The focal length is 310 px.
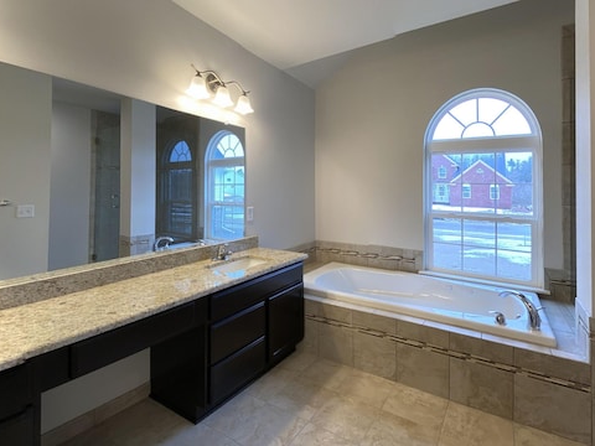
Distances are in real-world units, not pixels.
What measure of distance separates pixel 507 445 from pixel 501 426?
0.14 metres

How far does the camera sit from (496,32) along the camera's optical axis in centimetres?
260

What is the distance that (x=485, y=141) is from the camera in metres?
2.77

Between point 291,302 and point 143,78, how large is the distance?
5.99ft

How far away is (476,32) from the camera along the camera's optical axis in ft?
8.78

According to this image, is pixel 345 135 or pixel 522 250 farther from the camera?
pixel 345 135

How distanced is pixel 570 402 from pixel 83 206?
2.81m

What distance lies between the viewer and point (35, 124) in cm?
154

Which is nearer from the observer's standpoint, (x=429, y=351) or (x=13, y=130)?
(x=13, y=130)

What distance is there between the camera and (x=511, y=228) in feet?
8.93

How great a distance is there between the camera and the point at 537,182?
2.58 meters

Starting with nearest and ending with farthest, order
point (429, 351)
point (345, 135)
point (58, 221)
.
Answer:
point (58, 221) → point (429, 351) → point (345, 135)

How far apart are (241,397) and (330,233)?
2.09m

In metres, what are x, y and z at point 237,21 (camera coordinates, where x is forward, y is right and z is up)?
(2.36, -0.44, 1.52)

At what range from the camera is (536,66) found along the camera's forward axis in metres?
2.47

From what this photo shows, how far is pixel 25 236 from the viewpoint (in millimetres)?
1526

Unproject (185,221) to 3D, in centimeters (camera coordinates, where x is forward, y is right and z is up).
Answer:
(232, -81, 1)

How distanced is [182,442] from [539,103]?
3.48 metres

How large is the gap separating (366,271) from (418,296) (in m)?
0.56

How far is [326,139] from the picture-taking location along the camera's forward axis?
3.62 m

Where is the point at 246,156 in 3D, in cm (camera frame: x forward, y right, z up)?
(276, -44, 58)

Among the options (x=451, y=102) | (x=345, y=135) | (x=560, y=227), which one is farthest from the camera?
(x=345, y=135)

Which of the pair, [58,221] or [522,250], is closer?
[58,221]
